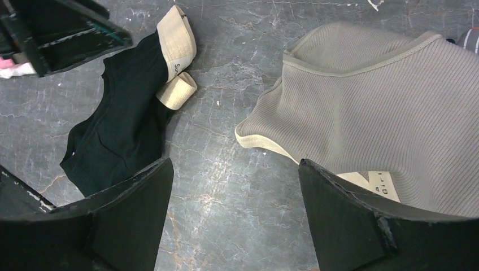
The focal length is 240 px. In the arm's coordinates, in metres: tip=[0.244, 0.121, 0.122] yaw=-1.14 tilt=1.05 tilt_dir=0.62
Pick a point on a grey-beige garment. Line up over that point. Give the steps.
Grey-beige garment: at (368, 107)
Spot straight below the gripper: (270, 166)
Gap right in the picture: about 0.084 m
Gap up in the picture: about 0.041 m
Picture right, in the arm's axes = (cos(yaw), sin(yaw)) = (cos(-1.14), sin(-1.14)) = (0.418, -0.909)
Picture up, in the arm's axes = (-sin(yaw), cos(yaw)) = (0.909, 0.418)
Move = gap right * picture right + gap up * picture up = 0.084 * (0.418, -0.909) + 0.041 * (0.909, 0.418) = (0.072, -0.059) m
Target = tip + move = (0.244, 0.121) + (0.072, -0.059) = (0.316, 0.062) m
Distance to move = sqrt(0.072^2 + (-0.059)^2) = 0.093 m
Lined up to begin with (within 0.02 m)? 0.093 >= 0.02, so no
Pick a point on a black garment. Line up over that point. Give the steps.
Black garment: at (117, 140)
Spot straight below the gripper: (270, 166)
Gap right in the picture: about -0.165 m
Gap up in the picture: about 0.029 m
Picture right, in the arm's axes = (cos(yaw), sin(yaw)) = (cos(-1.14), sin(-1.14)) = (0.418, -0.909)
Picture up, in the arm's axes = (-sin(yaw), cos(yaw)) = (0.909, 0.418)
Move = gap right * picture right + gap up * picture up = -0.165 * (0.418, -0.909) + 0.029 * (0.909, 0.418) = (-0.043, 0.162) m
Target = tip + move = (0.244, 0.121) + (-0.043, 0.162) = (0.201, 0.283) m
Distance to move = sqrt((-0.043)^2 + 0.162^2) = 0.168 m
Lined up to begin with (within 0.02 m)? 0.168 >= 0.02, so no
